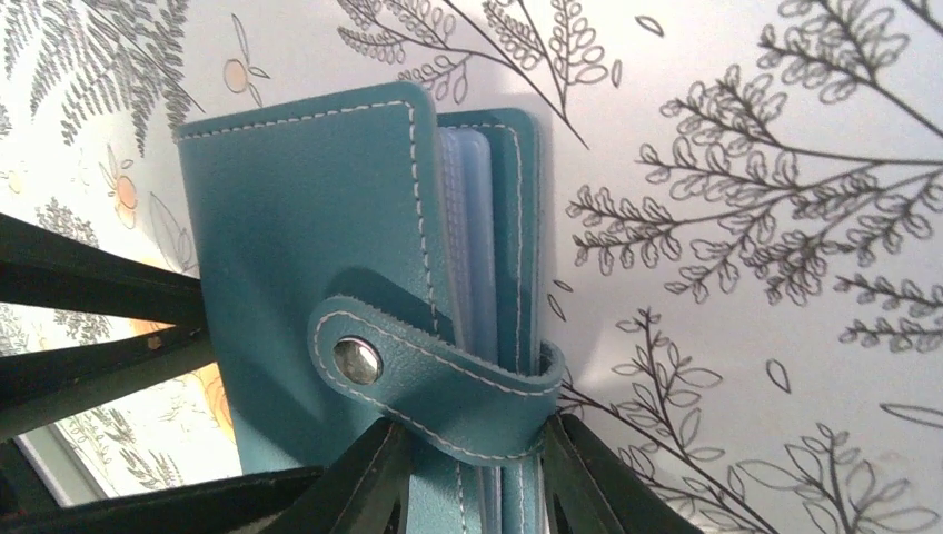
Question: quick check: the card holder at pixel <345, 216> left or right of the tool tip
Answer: That's left.

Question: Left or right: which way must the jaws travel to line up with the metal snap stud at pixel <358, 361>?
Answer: Left, as far as I can tell.

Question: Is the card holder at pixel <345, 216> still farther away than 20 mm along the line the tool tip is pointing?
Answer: no

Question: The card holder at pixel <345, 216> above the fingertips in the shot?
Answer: Yes.

